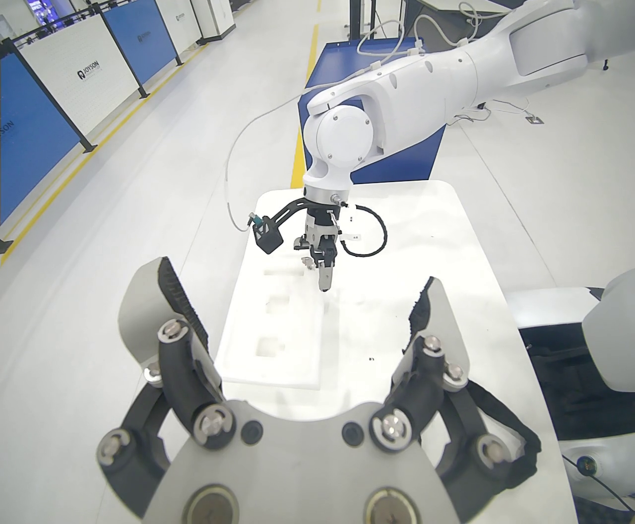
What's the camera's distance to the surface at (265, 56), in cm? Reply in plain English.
The surface at (265, 56) has a depth from the camera of 357cm.
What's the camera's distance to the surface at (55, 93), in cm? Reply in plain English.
The surface at (55, 93) has a depth from the camera of 219cm.
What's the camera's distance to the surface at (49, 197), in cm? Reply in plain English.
The surface at (49, 197) has a depth from the camera of 216cm.
